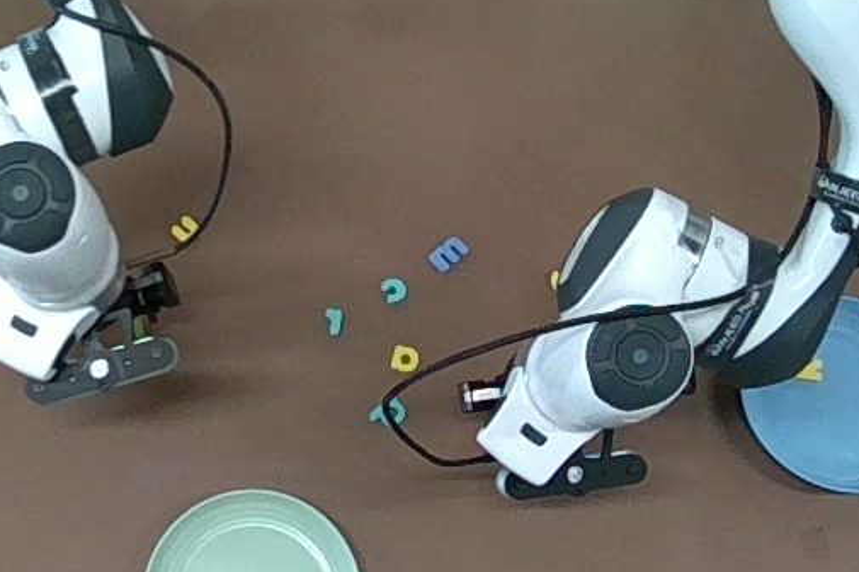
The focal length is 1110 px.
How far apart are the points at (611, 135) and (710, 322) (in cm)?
47.3
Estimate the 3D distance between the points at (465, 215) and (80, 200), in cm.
55.5
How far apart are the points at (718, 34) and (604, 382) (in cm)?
66.8
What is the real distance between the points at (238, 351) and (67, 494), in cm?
21.8
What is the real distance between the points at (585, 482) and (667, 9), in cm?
61.6
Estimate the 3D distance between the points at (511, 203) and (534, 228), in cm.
3.7
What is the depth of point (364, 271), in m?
1.142
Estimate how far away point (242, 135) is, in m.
1.191
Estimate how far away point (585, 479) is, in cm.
90.6
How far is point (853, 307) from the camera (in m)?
1.104
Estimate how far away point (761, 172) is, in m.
1.170
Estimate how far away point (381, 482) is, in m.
1.069
